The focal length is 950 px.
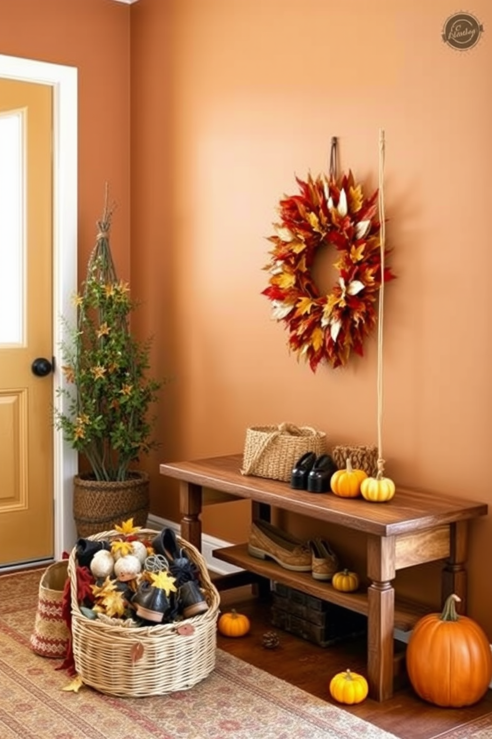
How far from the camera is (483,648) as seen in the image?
285 cm

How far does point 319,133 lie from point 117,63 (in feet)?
4.90

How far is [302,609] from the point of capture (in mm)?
3461

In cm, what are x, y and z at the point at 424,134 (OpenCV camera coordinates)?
(61, -80, 322)

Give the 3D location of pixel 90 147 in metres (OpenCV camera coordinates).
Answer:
(-0.75, -1.07, 4.57)

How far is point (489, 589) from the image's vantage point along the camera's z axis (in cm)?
306

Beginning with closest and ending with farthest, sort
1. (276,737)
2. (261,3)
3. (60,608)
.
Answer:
(276,737)
(60,608)
(261,3)

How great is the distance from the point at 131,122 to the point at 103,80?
0.79ft

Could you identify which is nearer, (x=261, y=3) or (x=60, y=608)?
(x=60, y=608)

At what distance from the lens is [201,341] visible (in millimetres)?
4332

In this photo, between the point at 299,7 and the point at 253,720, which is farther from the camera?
the point at 299,7

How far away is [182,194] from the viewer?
4.41m

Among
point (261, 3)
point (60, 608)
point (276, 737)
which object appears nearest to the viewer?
point (276, 737)

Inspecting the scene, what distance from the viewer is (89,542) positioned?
322 cm

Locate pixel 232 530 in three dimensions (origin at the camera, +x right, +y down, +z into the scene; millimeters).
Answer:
(-58, 710, 4199)

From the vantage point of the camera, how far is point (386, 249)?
3367 millimetres

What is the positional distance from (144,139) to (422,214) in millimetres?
1876

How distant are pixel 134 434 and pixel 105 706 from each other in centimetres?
162

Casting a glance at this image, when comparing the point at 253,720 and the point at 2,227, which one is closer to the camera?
the point at 253,720

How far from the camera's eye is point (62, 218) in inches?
176

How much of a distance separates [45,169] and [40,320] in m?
0.71

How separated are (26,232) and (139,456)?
1.24 m

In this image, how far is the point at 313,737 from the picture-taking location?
2672 millimetres
